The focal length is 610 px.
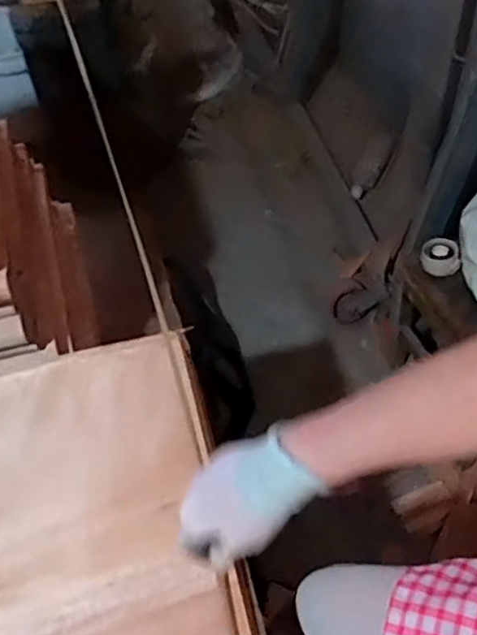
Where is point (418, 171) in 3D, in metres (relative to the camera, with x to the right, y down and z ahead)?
(0.408, -0.318, 1.386)

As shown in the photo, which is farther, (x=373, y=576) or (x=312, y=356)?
(x=312, y=356)

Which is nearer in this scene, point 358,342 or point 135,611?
point 135,611

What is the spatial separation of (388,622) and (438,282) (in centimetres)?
65.2

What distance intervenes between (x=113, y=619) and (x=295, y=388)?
0.809 metres

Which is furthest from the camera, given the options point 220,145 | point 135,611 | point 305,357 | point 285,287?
point 220,145

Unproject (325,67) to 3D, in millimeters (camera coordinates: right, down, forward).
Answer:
(267, -724, 1901)

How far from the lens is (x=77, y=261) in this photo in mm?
1193

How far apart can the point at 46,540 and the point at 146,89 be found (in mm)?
1391

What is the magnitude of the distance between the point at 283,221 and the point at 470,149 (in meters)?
0.536

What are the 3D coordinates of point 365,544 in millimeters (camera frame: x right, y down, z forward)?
(237, 425, 1077)

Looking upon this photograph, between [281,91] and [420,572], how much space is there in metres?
1.690

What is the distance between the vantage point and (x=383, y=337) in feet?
4.286

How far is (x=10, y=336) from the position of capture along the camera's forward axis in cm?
86.7

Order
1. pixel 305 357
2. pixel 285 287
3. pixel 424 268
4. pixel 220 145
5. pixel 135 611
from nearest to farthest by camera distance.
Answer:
pixel 135 611, pixel 424 268, pixel 305 357, pixel 285 287, pixel 220 145

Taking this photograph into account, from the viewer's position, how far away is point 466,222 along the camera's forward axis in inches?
39.36

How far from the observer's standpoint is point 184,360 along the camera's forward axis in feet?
2.241

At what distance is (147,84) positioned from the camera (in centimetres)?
171.6

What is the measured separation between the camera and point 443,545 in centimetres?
107.9

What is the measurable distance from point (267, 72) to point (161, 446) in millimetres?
1604

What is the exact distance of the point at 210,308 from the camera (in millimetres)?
1372

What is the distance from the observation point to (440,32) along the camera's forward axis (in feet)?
5.060
